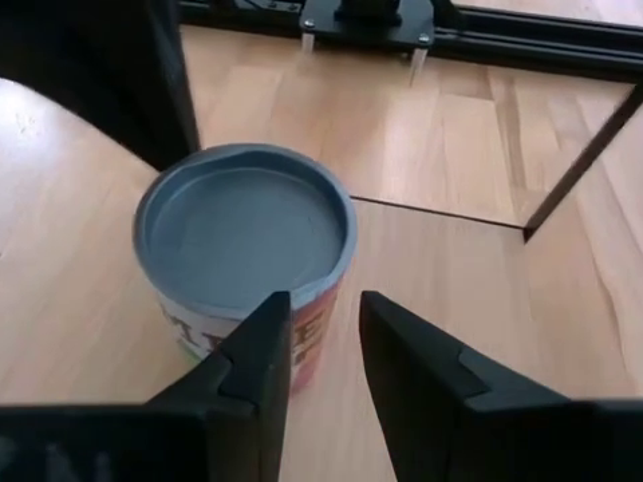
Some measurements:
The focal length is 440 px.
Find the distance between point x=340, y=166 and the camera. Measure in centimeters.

33

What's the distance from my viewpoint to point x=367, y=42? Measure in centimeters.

41

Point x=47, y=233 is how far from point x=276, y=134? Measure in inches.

7

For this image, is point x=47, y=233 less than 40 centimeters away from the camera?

yes

